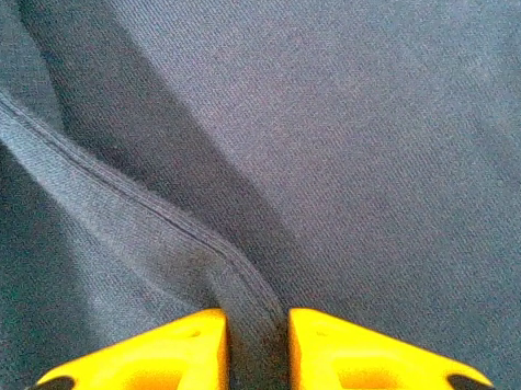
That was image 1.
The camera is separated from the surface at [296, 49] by 9.3cm.
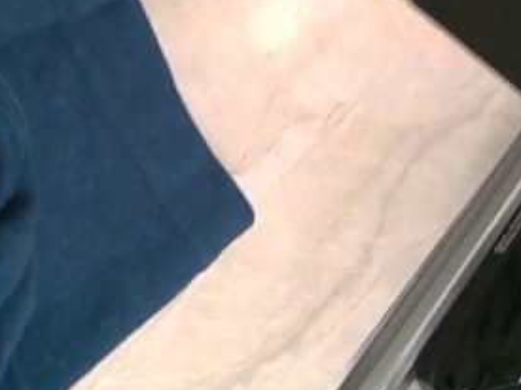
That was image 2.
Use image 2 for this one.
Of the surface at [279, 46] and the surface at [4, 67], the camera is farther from the surface at [279, 46].
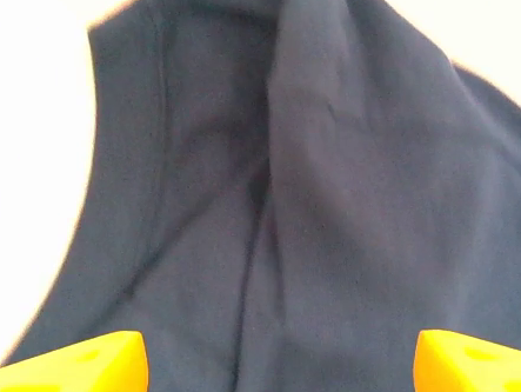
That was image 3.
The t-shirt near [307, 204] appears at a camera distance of 16.4cm.
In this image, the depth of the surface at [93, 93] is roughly 16.3cm.
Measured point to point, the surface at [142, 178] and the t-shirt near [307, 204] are 5.9cm apart.
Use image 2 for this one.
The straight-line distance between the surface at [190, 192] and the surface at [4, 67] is 7.7cm.
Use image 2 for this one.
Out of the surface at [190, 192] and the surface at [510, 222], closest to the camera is the surface at [190, 192].
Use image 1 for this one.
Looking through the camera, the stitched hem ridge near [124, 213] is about 8.6cm away.
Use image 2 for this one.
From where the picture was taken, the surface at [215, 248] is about 26.5cm away.
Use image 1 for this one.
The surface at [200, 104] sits 9.5cm from the camera.
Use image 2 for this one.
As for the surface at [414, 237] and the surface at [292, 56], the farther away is the surface at [414, 237].
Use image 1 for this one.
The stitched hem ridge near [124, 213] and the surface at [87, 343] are 3.4cm apart.
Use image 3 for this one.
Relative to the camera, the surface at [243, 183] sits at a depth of 17.3cm.
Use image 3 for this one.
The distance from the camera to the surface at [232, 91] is 17.1cm.
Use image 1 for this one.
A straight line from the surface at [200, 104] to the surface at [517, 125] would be 6.8cm long.
